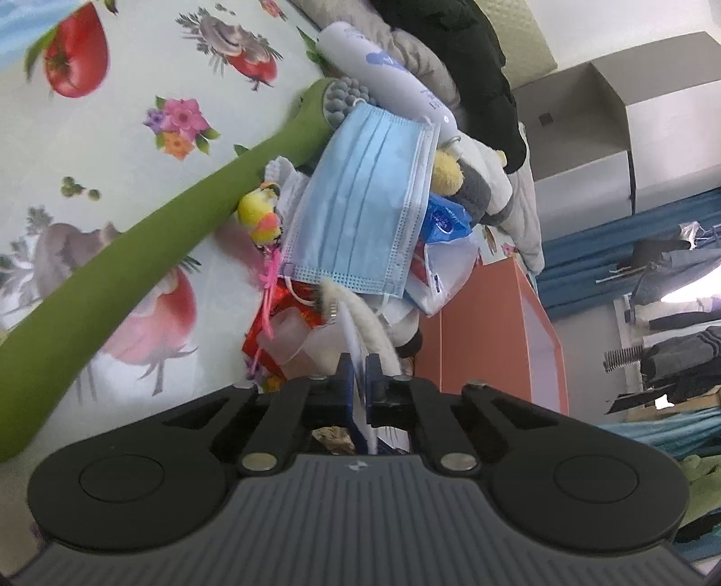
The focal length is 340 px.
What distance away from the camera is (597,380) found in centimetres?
192.7

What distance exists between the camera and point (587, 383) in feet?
6.488

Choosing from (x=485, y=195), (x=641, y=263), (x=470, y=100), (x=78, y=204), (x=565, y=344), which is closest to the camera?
(x=78, y=204)

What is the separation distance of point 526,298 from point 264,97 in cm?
37.9

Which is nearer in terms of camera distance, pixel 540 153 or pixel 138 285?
pixel 138 285

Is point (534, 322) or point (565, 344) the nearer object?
point (534, 322)

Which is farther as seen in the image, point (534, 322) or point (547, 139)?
point (547, 139)

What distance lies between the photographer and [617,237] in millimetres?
2023

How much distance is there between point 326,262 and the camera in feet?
0.759

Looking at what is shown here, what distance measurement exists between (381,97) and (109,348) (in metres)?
0.348

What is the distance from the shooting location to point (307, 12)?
37.0cm

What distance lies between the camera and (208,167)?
21.3 centimetres

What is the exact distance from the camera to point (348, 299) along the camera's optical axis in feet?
0.673

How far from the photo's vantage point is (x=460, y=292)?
0.356 m

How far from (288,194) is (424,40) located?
0.447 metres

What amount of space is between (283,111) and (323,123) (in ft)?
0.159

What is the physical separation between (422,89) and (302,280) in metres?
0.255

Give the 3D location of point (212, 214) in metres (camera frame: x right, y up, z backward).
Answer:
(-0.087, 0.041, -0.184)

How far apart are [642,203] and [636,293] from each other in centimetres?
108.5

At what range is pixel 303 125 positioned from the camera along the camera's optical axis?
26.4 cm

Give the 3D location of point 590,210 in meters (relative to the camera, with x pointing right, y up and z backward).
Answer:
(1.676, 0.530, -1.993)

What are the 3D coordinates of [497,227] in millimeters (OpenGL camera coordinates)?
(357, 146, -821)

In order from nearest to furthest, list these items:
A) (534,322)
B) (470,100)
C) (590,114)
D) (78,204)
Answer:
(78,204), (534,322), (470,100), (590,114)
